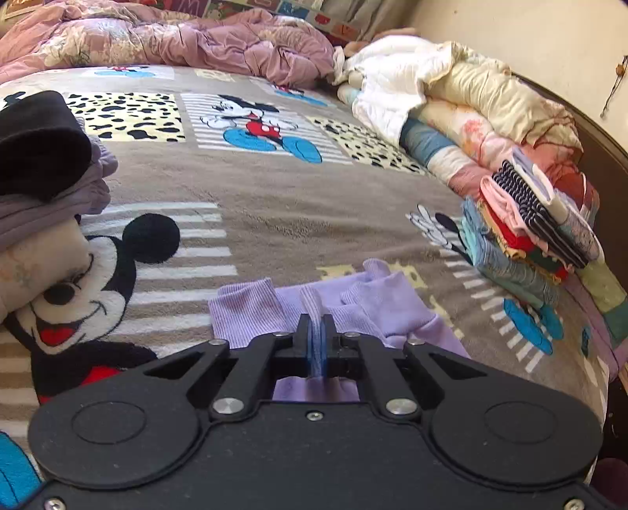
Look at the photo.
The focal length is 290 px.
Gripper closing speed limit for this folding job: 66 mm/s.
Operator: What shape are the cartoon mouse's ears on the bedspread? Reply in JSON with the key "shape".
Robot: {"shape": "round"}
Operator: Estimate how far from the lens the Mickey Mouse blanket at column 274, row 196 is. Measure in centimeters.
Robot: 35.6
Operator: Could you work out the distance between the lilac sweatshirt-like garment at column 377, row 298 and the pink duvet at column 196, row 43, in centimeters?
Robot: 111.4
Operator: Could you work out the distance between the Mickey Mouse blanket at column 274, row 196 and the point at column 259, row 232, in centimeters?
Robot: 7.7
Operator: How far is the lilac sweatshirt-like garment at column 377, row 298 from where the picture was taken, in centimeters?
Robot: 24.7
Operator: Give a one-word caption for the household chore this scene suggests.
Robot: Laundry
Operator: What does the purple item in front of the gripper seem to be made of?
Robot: It seems to be made of soft knitted fabric.
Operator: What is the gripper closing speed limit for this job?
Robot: The gripper closing speed limit is 66 mm/s.
